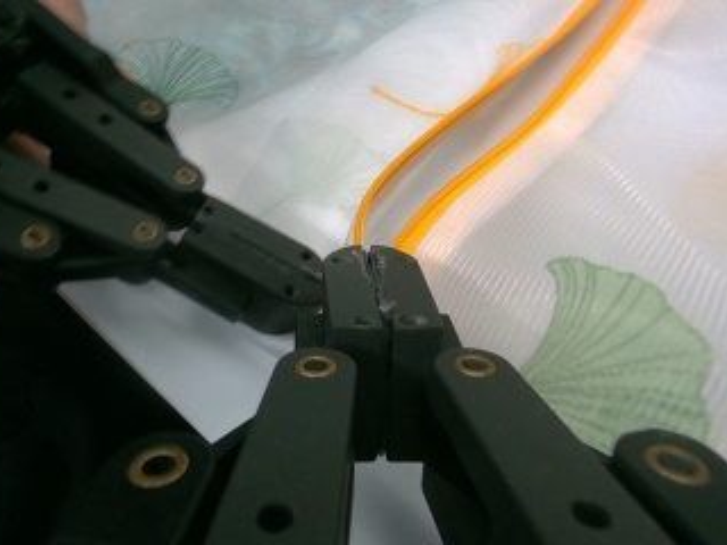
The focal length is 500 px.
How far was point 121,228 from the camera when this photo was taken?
112 mm

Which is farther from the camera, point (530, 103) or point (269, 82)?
point (269, 82)

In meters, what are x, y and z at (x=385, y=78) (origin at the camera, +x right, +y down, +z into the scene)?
(0.008, -0.069, 0.175)

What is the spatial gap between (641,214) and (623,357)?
0.04 meters

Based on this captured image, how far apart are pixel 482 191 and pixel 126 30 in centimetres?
18.1

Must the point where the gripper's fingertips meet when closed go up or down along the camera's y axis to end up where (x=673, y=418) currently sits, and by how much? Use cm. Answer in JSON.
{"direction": "down", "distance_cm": 2.6}

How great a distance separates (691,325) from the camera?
0.12m

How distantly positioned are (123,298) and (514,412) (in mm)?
140

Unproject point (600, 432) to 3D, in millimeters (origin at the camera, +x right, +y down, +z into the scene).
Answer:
(53, 36, 114)

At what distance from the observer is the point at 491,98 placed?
0.526 feet

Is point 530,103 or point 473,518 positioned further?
point 530,103

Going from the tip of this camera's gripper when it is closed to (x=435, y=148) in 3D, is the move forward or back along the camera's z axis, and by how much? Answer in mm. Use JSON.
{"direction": "forward", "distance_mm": 44}

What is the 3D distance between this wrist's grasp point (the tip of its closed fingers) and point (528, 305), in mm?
43

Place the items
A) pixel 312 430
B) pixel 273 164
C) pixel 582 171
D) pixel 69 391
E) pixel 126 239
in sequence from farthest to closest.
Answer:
pixel 69 391 → pixel 273 164 → pixel 582 171 → pixel 126 239 → pixel 312 430

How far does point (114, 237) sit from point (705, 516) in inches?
4.47

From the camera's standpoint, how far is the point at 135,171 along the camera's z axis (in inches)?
4.72

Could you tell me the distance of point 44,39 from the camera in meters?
0.12

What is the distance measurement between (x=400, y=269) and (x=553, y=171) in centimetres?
7.6

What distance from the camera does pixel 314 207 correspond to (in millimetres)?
158

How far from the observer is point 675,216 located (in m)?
0.13

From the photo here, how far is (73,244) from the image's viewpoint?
0.368 feet

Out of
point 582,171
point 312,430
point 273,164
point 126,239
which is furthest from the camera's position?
point 273,164

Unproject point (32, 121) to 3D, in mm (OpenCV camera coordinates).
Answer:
(-82, -38, 118)

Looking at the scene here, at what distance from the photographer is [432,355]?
77 mm

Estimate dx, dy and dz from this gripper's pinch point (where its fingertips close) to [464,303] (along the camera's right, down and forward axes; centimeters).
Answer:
(2.4, 0.2, 2.0)

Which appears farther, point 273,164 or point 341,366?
point 273,164

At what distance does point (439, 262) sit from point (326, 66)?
0.307ft
